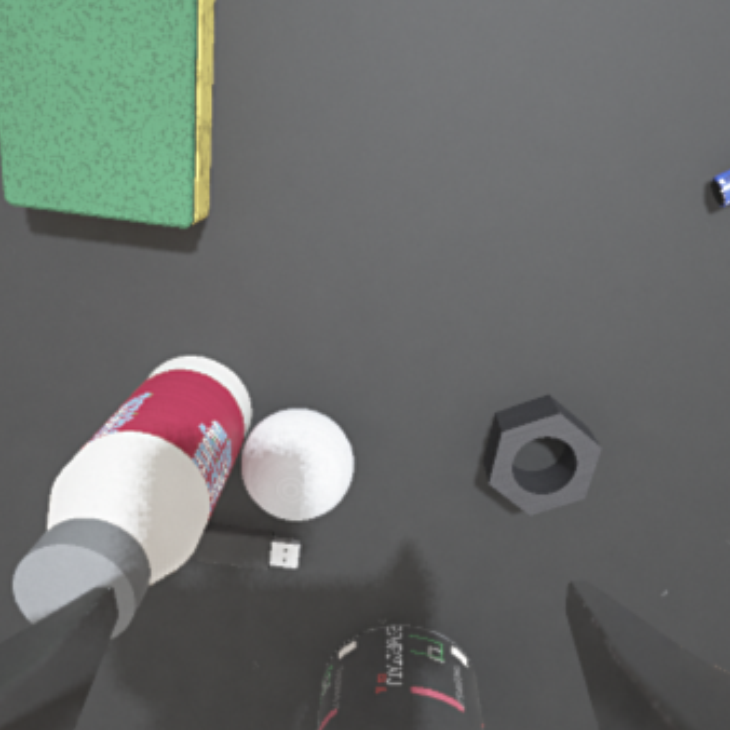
Operator: Between the sponge located at column 100, row 33 and the nut located at column 553, row 478, which is nearer the lens?
Robot: the sponge
Operator: How much distance separates the camera from the bottle located at column 139, row 491?
Robot: 19.1cm
Operator: Give me the range from the camera to the USB stick located at column 245, row 547.
Robot: 29.9cm
Operator: Which has the lower depth value, point column 543, row 525 or the ball located at column 296, row 465?
Robot: the ball located at column 296, row 465
Operator: Camera distance of point column 441, row 201?
Robot: 26.1cm
Operator: Is point column 433, row 137 less than 30cm out from the lens? Return a boolean.
Robot: true
Operator: How far from the camera would you say point column 305, row 426 is?
Robot: 25.8cm
